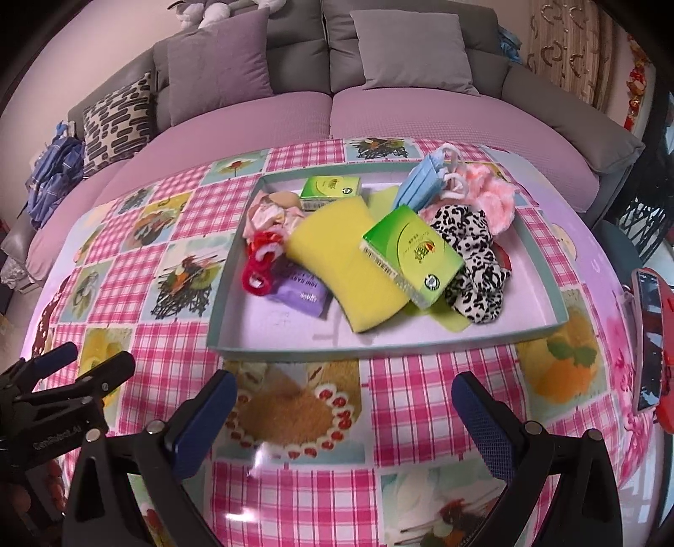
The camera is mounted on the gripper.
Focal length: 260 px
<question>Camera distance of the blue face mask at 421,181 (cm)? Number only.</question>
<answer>19.5</answer>
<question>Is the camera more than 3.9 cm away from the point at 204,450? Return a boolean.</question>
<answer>True</answer>
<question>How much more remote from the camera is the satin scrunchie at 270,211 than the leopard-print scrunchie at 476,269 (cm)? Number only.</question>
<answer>5.3</answer>
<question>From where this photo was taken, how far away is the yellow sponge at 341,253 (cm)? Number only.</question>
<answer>18.7</answer>
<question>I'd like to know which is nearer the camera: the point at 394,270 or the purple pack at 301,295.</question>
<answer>point at 394,270</answer>
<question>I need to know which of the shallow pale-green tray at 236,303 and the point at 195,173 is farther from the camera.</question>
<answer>point at 195,173</answer>
